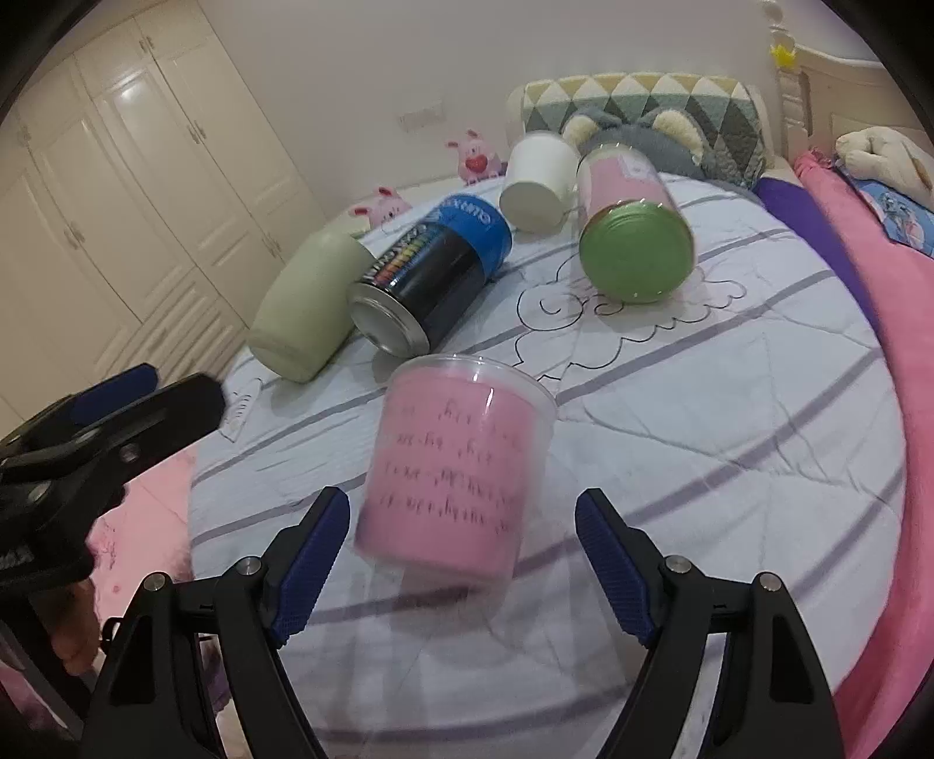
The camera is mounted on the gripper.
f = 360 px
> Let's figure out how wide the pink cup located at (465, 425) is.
5.8 cm
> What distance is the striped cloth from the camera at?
12.3 cm
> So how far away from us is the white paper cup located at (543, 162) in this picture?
24.5 cm
